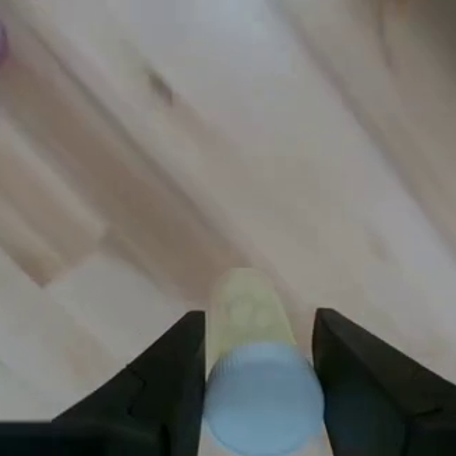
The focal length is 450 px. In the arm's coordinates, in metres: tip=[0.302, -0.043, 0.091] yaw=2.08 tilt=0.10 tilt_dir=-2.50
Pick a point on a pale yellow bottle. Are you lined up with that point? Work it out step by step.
Pale yellow bottle: at (247, 366)
Spot straight below the gripper: (257, 330)
Offset right in the picture: about -0.003 m
Offset up in the picture: about 0.001 m
Picture right, in the arm's axes = (cos(yaw), sin(yaw)) = (cos(2.08), sin(2.08)) = (-0.487, 0.873)
Picture up, in the arm's axes = (-sin(yaw), cos(yaw)) = (-0.873, -0.487)
Move = offset right * picture right + offset up * picture up = -0.003 * (-0.487, 0.873) + 0.001 * (-0.873, -0.487) = (0.001, -0.003) m
New position = tip + move = (0.302, -0.043) + (0.001, -0.003) = (0.303, -0.046) m
Distance to move = sqrt(0.001^2 + (-0.003)^2) = 0.003 m
Lined up (within 0.02 m)? 0.003 < 0.02, so yes
